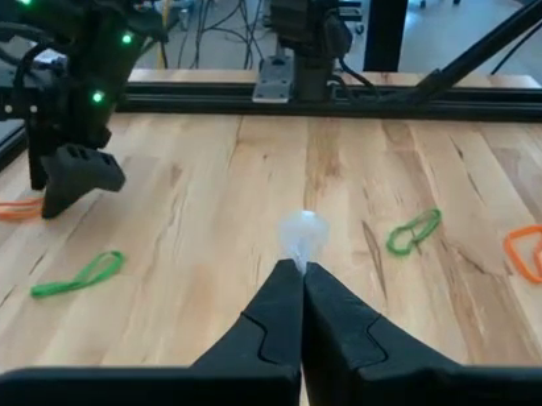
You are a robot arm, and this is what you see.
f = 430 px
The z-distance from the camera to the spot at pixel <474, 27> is 317.3 cm.
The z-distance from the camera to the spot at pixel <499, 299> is 33.6 cm.
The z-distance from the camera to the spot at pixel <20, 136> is 54.5 cm.
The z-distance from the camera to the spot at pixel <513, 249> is 38.2 cm.
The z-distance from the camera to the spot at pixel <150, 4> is 37.2 cm.
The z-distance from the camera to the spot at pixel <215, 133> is 56.9 cm.
